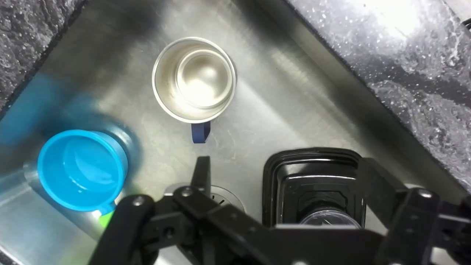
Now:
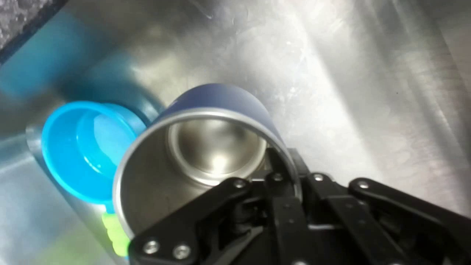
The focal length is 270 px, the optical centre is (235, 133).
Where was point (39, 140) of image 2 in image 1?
[34, 171]
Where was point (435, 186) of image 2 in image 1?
[324, 123]
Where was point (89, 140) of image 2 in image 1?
[74, 165]
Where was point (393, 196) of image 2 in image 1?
on the gripper
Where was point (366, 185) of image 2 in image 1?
on the gripper
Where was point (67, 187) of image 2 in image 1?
[65, 204]
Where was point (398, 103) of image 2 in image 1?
[280, 75]
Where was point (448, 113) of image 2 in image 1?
[311, 73]
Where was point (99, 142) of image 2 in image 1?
[83, 164]
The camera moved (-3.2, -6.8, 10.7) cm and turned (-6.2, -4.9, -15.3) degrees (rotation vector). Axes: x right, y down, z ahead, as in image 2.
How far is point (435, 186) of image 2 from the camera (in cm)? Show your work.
Match in image 1: (324, 123)
Lens distortion: small
With the camera's turn undone = (324, 123) rotated by (6.2, 4.9, 15.3) degrees = (354, 121)
Parallax in x = 354 - 435 = -81 px
Pixels from centre = 354 - 235 = 119 px
Depth = (focal length * move right - pixels from centre * move ahead) / parallax = (270 * (-3.2) - 119 * 10.7) / (-81) = (-864 - 1273.3) / (-81) = -2137.3 / (-81) = 26.4 cm
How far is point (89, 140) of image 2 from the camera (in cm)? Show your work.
Match in image 1: (74, 165)
Lens distortion: small
With the camera's turn undone = (74, 165) rotated by (6.2, 4.9, 15.3) degrees = (105, 97)
Parallax in y = 97 - 140 = -43 px
Pixels from centre = 97 - 133 = -36 px
Depth = (focal length * move down - pixels from centre * move ahead) / parallax = (270 * (-6.8) - (-36) * 10.7) / (-43) = (-1836 - (-385.2)) / (-43) = -1450.8 / (-43) = 33.7 cm
